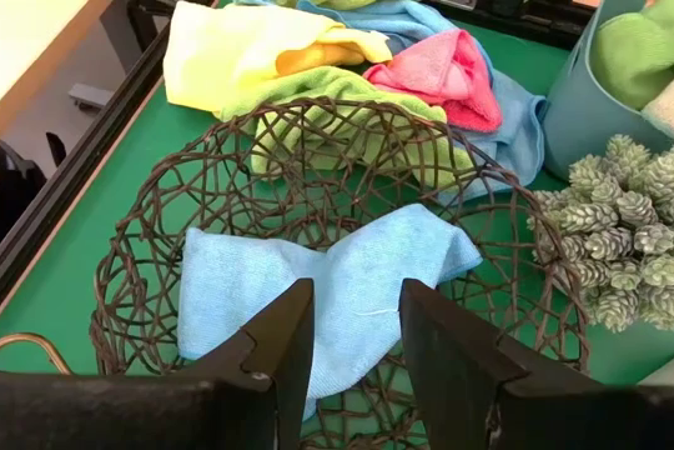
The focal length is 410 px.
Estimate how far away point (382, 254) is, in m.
0.325
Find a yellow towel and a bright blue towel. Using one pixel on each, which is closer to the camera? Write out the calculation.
Yellow towel: pixel (237, 45), depth ≈ 38.9 cm
Bright blue towel: pixel (240, 270), depth ≈ 29.9 cm
Depths: 29.9 < 38.9
Answer: bright blue towel
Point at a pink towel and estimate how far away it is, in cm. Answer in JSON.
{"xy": [434, 70], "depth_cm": 38.5}
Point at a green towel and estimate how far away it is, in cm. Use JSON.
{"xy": [326, 80], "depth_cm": 37.1}
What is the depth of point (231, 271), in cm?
30.0
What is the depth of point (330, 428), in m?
0.315
